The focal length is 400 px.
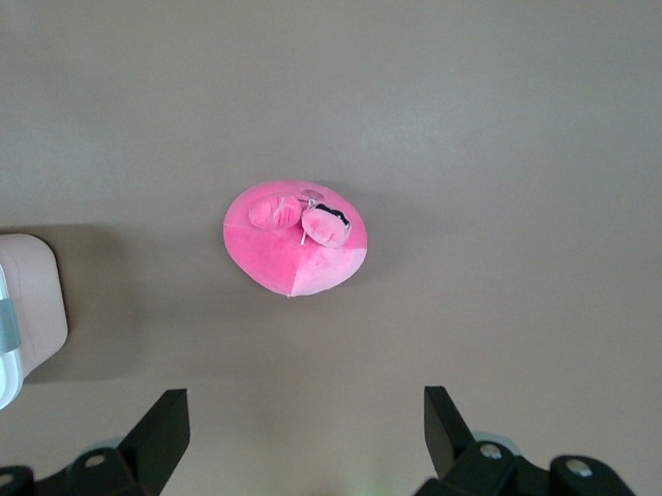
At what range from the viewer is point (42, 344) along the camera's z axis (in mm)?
561

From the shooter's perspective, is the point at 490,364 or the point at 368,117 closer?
the point at 368,117

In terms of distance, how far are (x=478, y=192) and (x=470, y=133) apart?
0.086 meters

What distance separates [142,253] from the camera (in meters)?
0.613

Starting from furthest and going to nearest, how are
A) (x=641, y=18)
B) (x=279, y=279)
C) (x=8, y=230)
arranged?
1. (x=8, y=230)
2. (x=641, y=18)
3. (x=279, y=279)

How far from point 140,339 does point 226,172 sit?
11.99 inches

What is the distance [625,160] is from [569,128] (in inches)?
3.79

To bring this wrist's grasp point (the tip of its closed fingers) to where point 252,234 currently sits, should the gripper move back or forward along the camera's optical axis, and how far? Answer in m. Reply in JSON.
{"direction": "forward", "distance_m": 0.318}

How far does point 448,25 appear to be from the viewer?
54.5 centimetres

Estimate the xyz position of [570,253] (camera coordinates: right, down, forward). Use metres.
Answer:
(0.358, 0.006, 0.601)

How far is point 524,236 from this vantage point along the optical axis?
597mm

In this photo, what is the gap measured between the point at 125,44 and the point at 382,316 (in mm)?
543

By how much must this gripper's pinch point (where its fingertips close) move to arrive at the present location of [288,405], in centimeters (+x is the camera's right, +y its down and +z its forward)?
(-6.4, 19.7, 49.2)

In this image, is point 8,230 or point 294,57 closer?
point 294,57

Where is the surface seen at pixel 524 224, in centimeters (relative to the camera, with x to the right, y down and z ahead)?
(28.5, -3.7, 59.4)

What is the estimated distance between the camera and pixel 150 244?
0.610 metres

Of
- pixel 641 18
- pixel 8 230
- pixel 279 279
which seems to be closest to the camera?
pixel 279 279

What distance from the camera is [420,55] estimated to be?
1.813 feet

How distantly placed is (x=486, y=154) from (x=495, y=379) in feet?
1.167

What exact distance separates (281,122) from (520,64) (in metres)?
0.344

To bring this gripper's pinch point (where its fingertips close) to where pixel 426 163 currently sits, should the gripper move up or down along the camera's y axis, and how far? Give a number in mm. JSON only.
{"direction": "up", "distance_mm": 184}

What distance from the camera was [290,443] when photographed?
0.669 metres

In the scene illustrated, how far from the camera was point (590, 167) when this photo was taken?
0.576 meters

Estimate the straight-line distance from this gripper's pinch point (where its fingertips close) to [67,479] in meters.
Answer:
0.084

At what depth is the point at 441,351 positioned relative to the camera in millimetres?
634

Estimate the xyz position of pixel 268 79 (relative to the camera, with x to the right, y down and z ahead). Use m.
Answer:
(-0.092, -0.241, 0.562)
